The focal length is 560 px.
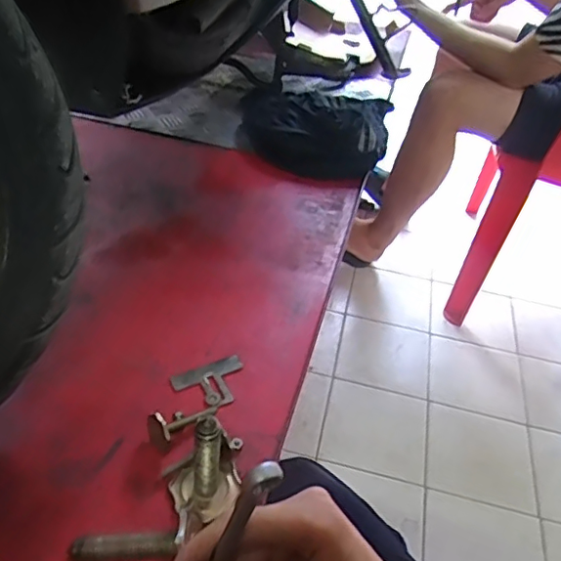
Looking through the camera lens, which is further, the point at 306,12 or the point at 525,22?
the point at 306,12

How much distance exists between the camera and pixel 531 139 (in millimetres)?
1194

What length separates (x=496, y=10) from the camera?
1233 mm

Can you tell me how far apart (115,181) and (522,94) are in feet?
2.522

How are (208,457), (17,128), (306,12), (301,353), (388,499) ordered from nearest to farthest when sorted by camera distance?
(17,128)
(208,457)
(301,353)
(388,499)
(306,12)

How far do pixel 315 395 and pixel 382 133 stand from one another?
1.755ft

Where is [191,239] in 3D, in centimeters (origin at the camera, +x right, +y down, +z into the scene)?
(-11.5, -5.2, 72.4)

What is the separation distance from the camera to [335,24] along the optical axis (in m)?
1.420

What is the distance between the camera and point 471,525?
0.997 m

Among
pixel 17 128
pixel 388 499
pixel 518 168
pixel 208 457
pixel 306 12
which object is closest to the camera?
pixel 17 128

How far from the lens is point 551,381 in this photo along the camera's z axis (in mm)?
1277

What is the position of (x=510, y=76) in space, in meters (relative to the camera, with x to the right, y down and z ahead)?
(0.427, -0.378, 1.061)

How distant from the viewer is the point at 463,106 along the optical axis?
1.089 m

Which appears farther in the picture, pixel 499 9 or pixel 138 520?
pixel 499 9

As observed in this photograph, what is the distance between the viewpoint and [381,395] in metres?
1.192

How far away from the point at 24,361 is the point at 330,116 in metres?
0.621

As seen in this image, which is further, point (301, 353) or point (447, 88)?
point (447, 88)

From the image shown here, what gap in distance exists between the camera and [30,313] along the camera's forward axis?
0.414 meters

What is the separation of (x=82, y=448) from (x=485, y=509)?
31.58 inches

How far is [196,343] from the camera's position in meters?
0.578

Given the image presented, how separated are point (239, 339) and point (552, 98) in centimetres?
85.7

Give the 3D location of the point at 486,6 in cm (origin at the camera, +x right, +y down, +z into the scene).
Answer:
(44.4, -59.2, 123.7)

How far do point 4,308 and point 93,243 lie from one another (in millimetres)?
293
